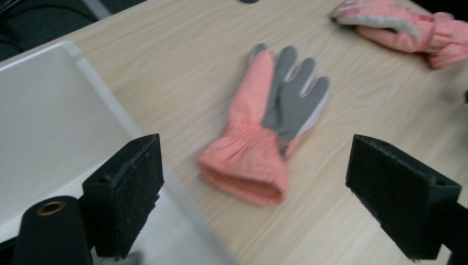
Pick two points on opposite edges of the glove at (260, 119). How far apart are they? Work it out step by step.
Real size ≈ 8.7 cm
Endpoints: (230, 106), (300, 137)
Size in pixels = √((300 − 230)² + (137 − 106)²) = 77 px
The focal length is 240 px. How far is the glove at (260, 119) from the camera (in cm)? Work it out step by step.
Depth = focal length × real size / size in pixels = 240 × 8.7 / 77 = 27.1 cm
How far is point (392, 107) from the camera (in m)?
0.339
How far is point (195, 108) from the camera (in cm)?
31.1
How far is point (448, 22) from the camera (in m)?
0.356
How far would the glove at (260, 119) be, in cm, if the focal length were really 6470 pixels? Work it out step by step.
Depth = focal length × real size / size in pixels = 6470 × 8.7 / 77 = 731.0 cm
